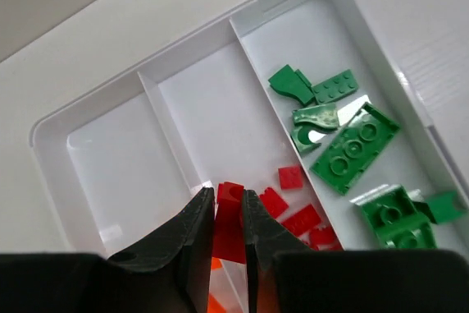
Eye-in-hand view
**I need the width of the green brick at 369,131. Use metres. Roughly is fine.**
0.03 m.

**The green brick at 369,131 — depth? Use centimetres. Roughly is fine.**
23 cm.

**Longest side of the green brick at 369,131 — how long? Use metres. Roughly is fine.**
0.06 m.

